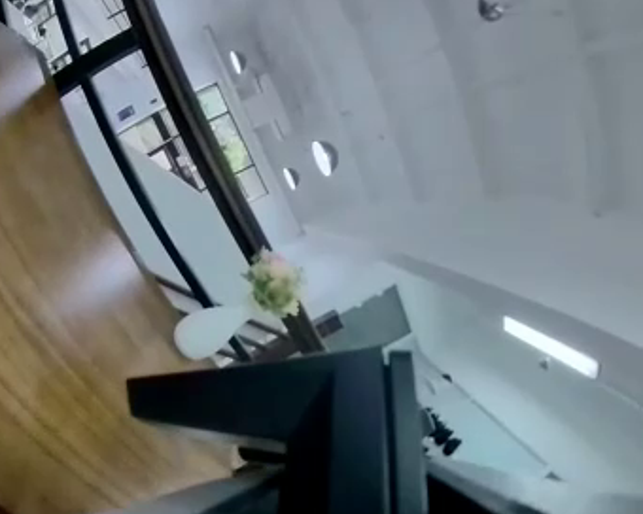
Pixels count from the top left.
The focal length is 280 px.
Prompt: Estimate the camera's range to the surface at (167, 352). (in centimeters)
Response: 71.0

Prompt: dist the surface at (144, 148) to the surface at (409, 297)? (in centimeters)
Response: 920.6

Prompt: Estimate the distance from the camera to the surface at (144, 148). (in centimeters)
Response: 864.5

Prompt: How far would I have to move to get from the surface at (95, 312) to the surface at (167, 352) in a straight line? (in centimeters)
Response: 25.6

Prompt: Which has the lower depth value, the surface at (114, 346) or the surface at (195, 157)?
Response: surface at (114, 346)

